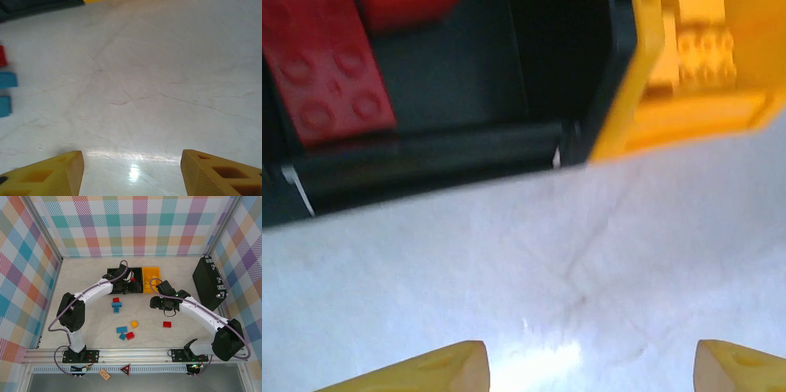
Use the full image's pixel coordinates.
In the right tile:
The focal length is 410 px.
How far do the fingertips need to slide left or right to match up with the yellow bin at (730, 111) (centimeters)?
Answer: 7.3 centimeters right, more or less.
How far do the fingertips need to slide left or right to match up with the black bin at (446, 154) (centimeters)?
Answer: 4.9 centimeters left, more or less.
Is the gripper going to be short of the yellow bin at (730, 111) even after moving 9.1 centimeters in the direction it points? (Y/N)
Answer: Y.
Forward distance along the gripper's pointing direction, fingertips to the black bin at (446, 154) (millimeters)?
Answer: Close to 68 millimeters.
